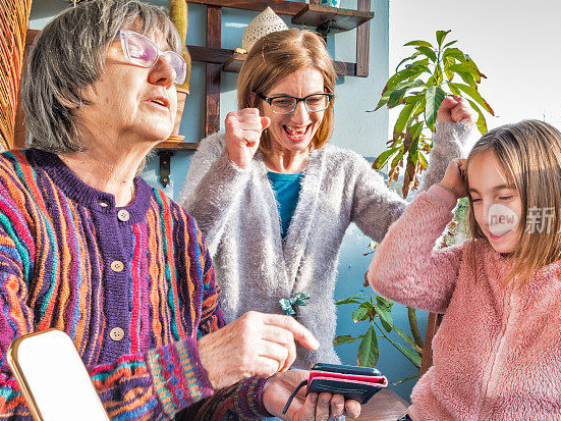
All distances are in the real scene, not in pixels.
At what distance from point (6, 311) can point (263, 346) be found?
378 mm

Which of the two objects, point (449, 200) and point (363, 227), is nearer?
point (449, 200)

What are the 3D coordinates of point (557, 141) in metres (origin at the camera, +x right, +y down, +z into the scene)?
(0.65, -0.16, 1.34)

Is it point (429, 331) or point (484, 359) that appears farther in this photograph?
point (429, 331)

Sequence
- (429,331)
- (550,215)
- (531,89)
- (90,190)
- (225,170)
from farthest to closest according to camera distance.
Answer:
(531,89)
(429,331)
(225,170)
(550,215)
(90,190)

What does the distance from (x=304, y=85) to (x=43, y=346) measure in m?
1.18

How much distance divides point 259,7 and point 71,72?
1.72 m

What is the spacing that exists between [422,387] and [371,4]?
1993 millimetres

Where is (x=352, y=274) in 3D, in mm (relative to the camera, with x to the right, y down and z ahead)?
(348, 308, 2762)

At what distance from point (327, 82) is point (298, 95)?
0.13m

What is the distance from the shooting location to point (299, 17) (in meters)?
2.64

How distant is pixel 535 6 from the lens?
236cm

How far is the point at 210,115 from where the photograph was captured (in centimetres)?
259

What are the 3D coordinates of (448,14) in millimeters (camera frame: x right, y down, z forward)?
(783, -909, 2679)

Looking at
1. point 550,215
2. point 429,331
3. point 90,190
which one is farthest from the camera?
point 429,331

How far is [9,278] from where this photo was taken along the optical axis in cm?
88

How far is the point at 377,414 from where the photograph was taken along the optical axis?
1.92 m

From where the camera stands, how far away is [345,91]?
109 inches

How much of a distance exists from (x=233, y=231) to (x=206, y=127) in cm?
106

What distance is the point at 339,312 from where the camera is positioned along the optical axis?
8.94 ft

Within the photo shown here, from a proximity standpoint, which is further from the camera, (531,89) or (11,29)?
(531,89)

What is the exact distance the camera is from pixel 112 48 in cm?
109

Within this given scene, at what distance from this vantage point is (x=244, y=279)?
164cm
